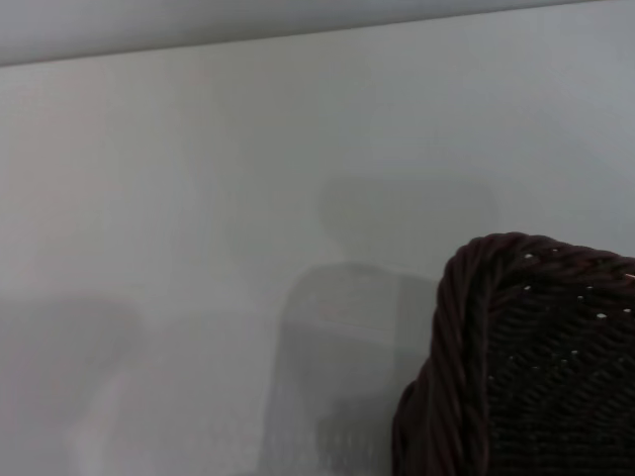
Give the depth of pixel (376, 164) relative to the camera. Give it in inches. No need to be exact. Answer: Pixel (376, 164) sits about 12 in away.
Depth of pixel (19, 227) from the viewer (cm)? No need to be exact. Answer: 27 cm, roughly.
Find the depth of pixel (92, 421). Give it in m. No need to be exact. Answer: That's 0.23 m.
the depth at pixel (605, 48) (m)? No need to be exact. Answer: 0.35 m, roughly.
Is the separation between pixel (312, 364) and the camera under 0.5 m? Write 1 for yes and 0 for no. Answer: 1
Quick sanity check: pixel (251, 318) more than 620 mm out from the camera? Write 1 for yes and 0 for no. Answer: 0
